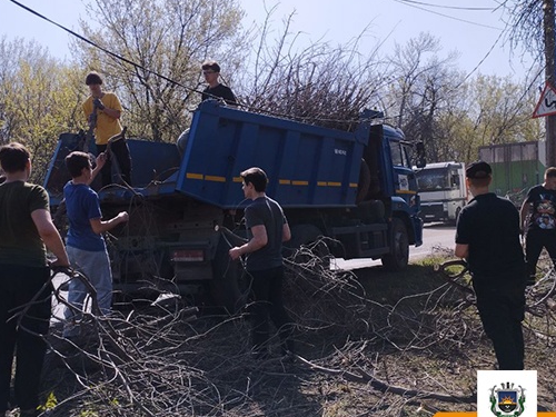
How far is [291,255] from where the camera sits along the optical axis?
763 centimetres

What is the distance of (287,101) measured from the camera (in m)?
10.2

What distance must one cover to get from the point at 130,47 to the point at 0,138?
4.88m

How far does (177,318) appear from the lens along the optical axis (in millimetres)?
5913

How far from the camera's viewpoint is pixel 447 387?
5128 millimetres

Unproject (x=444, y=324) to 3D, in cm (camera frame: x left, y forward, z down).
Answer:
(-152, 607, 106)

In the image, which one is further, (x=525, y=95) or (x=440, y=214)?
(x=440, y=214)

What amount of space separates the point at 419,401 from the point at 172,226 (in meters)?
3.88

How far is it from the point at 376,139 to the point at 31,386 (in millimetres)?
7529

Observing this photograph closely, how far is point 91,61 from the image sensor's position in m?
21.2

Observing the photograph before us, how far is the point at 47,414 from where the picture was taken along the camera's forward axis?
4.11 metres

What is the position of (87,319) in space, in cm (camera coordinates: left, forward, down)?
(130, 447, 76)

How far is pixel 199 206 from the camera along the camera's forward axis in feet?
24.6

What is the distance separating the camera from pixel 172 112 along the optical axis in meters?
15.5

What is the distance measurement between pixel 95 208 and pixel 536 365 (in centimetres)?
403

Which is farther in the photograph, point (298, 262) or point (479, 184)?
point (298, 262)

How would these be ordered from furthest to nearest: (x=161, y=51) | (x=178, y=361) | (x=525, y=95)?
(x=161, y=51), (x=525, y=95), (x=178, y=361)

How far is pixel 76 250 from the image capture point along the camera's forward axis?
5820mm

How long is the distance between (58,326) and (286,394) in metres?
1.75

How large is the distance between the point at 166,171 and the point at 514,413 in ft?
16.6

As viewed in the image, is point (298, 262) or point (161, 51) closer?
point (298, 262)

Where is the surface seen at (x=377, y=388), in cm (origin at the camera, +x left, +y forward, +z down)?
(-75, 501, 137)

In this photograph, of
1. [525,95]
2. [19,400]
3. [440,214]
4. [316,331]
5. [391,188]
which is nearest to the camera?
[19,400]
